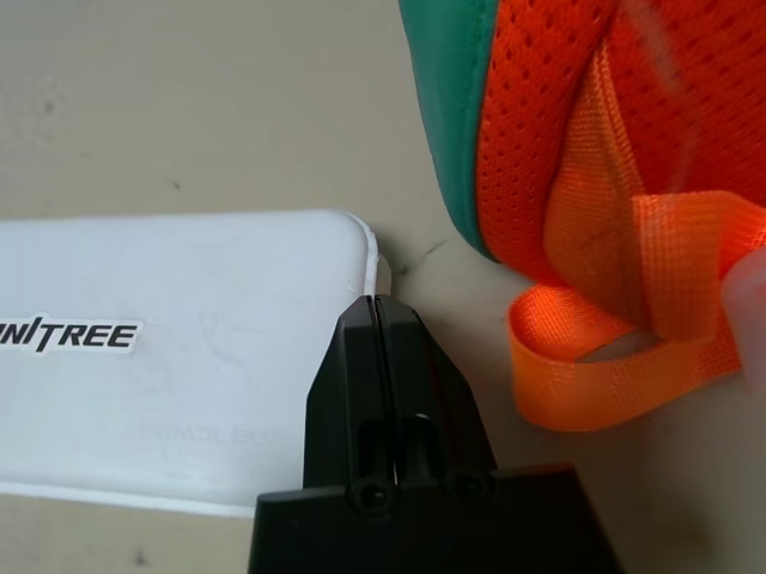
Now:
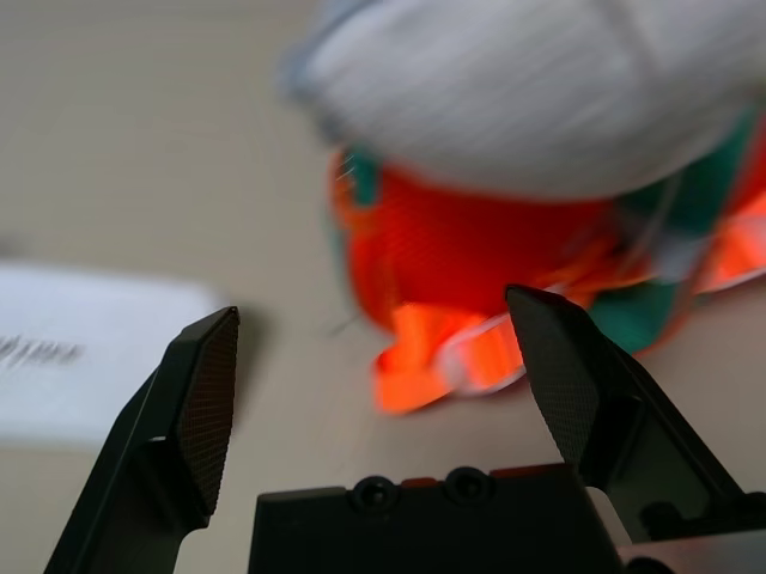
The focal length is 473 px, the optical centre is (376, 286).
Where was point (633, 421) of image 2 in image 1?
on the gripper
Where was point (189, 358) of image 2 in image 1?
on the gripper
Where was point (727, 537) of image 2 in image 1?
on the gripper
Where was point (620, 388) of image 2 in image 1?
on the gripper
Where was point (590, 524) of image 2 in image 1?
on the gripper
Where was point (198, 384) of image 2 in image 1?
on the gripper
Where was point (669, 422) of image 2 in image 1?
on the gripper
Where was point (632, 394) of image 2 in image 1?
on the gripper
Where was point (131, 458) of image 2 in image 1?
on the gripper
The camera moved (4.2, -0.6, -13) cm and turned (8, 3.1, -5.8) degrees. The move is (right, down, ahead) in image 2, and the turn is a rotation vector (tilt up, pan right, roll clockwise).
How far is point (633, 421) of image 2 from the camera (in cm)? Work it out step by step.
Same point in image 1: it moves with the camera, so can't triangulate
Estimated depth ~ 8.1 cm
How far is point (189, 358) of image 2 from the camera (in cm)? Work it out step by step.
Same point in image 1: it moves with the camera, so can't triangulate
Estimated depth ~ 9.7 cm
